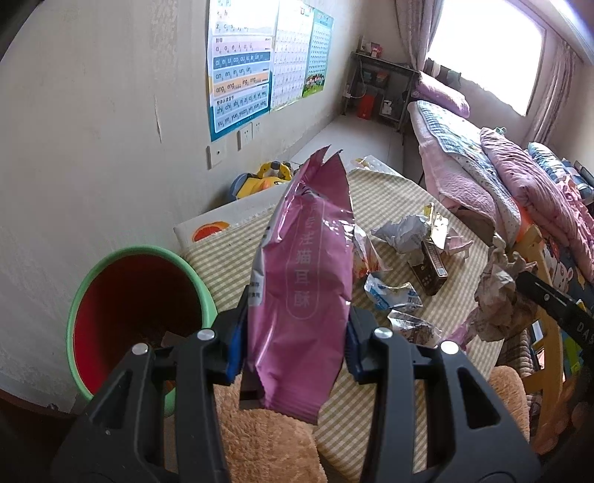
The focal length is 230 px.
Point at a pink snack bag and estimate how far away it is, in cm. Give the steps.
Pixel: (304, 281)
Edge pixels: (250, 276), (352, 289)
Apparent size = sqrt((352 - 250)^2 + (289 - 276)^2) = 103 px
Real size: about 4.4 cm
Distance from the camera = focal length * real size / apparent size = 230 * 4.4 / 103 = 9.8 cm
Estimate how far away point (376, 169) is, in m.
0.553
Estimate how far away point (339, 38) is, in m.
1.269
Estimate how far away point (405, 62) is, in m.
1.800
